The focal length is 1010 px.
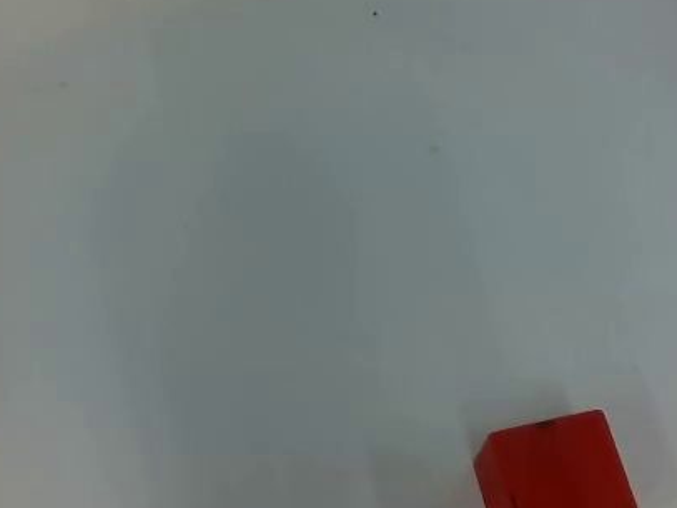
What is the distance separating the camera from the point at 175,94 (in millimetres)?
557

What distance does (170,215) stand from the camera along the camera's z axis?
1.715 feet

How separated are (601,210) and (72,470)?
29.1 centimetres

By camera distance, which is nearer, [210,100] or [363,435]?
[363,435]

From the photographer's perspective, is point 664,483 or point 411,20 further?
point 411,20

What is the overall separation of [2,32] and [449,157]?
259 mm

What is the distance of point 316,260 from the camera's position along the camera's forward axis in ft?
1.68

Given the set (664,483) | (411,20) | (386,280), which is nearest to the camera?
(664,483)

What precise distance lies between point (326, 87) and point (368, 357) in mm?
159

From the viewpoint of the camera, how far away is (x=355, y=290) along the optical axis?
19.82 inches

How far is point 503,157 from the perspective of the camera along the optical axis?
0.54 meters

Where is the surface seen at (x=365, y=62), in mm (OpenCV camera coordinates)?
(15, -105, 567)

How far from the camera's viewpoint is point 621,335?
0.49 meters

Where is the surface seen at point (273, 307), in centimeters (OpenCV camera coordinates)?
(-3.2, 2.6, 49.9)

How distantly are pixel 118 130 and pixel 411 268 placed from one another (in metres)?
0.17

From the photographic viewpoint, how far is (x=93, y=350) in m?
0.49

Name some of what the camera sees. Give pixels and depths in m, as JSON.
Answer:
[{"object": "white table", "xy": [208, 229], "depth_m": 0.519}]

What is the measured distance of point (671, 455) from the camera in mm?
466
